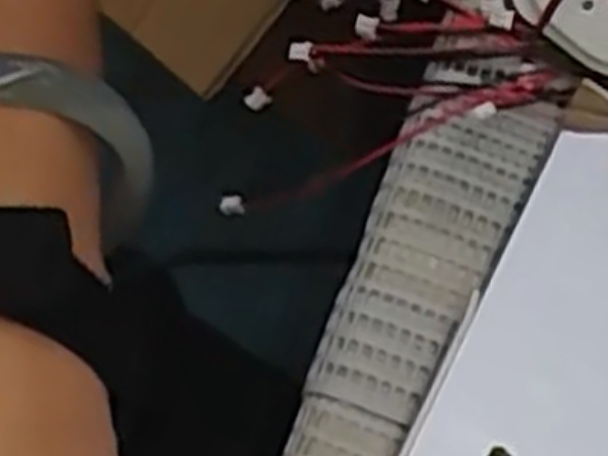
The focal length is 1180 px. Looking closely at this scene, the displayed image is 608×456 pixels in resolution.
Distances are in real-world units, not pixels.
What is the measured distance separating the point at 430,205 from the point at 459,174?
12 millimetres

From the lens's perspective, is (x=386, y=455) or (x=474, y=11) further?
(x=474, y=11)

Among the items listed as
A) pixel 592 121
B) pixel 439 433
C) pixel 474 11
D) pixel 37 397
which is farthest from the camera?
pixel 474 11

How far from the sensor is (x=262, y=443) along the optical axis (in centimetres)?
57.2

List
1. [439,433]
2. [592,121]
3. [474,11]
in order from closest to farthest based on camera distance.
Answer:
[439,433]
[592,121]
[474,11]

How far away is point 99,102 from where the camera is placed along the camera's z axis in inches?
10.86

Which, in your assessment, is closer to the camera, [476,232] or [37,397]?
[37,397]

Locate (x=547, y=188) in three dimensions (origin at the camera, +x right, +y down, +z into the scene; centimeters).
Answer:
(6.5, -1.0, 31.5)

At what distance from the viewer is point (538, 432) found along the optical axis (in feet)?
0.96

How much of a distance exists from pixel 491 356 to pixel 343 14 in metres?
0.15

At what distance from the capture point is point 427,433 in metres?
0.29

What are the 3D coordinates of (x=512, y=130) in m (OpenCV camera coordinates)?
(0.060, -0.028, 0.343)

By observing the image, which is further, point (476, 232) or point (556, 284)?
point (476, 232)

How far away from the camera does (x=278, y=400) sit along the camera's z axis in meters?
0.57

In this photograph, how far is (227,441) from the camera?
57.4cm

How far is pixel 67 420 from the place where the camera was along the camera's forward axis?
228 millimetres

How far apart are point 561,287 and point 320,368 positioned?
69 millimetres

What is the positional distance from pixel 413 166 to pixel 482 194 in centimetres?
2.1

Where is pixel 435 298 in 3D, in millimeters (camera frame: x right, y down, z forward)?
(37, 20, 329)

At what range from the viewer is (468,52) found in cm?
35.3

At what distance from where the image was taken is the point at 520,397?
0.971ft

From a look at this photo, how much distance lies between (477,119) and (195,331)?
266 mm

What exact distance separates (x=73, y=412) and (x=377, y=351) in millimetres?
115
